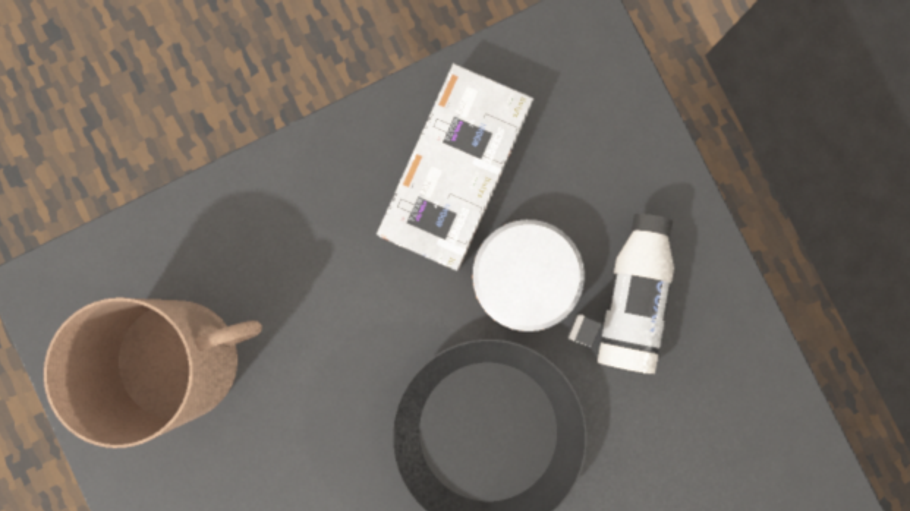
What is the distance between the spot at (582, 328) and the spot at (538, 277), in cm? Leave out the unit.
5.2
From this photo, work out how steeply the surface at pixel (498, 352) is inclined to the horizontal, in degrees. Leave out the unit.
54
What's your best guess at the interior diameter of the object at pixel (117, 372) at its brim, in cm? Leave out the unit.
9.6
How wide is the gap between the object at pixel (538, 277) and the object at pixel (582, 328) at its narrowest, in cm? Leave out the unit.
0.7
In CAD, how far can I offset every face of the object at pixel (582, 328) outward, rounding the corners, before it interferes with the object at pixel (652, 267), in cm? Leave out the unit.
0.7
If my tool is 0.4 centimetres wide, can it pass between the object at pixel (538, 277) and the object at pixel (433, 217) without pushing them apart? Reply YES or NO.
YES
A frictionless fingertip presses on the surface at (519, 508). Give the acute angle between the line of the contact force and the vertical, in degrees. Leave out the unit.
54
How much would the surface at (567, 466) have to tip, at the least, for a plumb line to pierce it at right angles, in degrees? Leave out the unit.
55
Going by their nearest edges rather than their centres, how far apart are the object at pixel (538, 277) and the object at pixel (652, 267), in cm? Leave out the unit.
2.3
